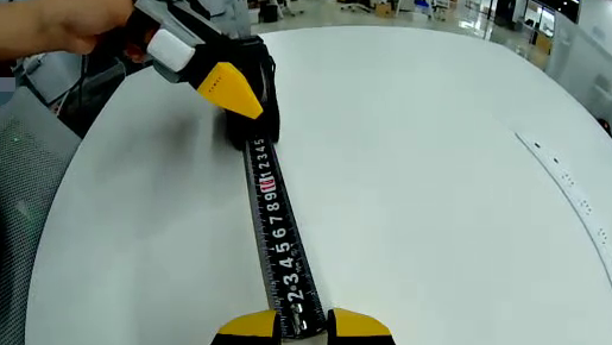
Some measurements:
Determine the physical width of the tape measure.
~2.5 centimeters
